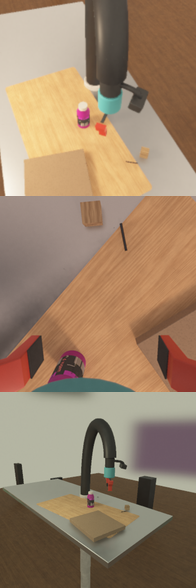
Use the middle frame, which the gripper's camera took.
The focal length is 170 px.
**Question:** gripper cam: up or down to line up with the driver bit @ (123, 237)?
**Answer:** For the fingers to point right at the driver bit @ (123, 237), the wrist-cam view says move up.

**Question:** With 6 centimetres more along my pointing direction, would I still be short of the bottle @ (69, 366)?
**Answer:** Yes.

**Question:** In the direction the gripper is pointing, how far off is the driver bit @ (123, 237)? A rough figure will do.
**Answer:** The forward distance from the fingertips along the gripper's axis to the driver bit @ (123, 237) is 14 centimetres.

